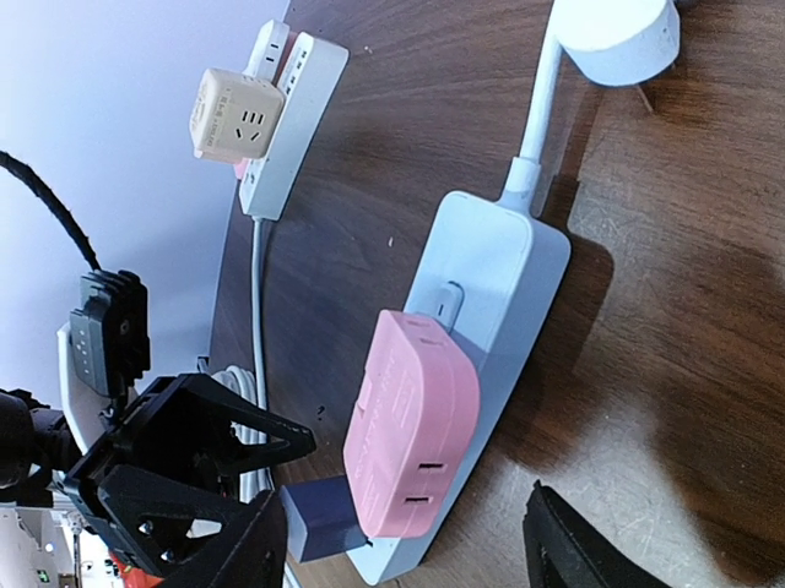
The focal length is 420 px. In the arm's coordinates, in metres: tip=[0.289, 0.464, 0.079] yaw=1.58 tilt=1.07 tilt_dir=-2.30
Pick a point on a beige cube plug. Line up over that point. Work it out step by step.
Beige cube plug: at (238, 107)
Where the gripper would land: (549, 469)
Error right in the picture ≈ -0.171 m
Error up in the picture ≈ 0.223 m
Picture right, in the arm's axes = (cos(yaw), sin(yaw)) = (cos(1.58), sin(1.58)) = (-0.009, 1.000)
Picture up, in the arm's axes = (-sin(yaw), cos(yaw)) = (-1.000, -0.009)
Move = error right × picture right + error up × picture up = -0.171 × (-0.009, 1.000) + 0.223 × (-1.000, -0.009) = (-0.221, -0.173) m
New position = tip + move = (0.289, 0.464) + (-0.221, -0.173) = (0.068, 0.291) m
Length of the move = √((-0.221)² + (-0.173)²) = 0.281 m
Already lined up (within 0.02 m)? 0.281 ≥ 0.02, so no
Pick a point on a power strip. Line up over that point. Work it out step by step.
Power strip: at (312, 72)
Where the gripper would land: (549, 469)
Error right in the picture ≈ -0.143 m
Error up in the picture ≈ 0.251 m
Picture right, in the arm's axes = (cos(yaw), sin(yaw)) = (cos(1.58), sin(1.58)) = (-0.009, 1.000)
Picture up, in the arm's axes = (-sin(yaw), cos(yaw)) = (-1.000, -0.009)
Move = error right × picture right + error up × picture up = -0.143 × (-0.009, 1.000) + 0.251 × (-1.000, -0.009) = (-0.250, -0.145) m
New position = tip + move = (0.289, 0.464) + (-0.250, -0.145) = (0.039, 0.319) m
Length of the move = √((-0.250)² + (-0.145)²) = 0.289 m
Already lined up (within 0.02 m)? 0.289 ≥ 0.02, so no
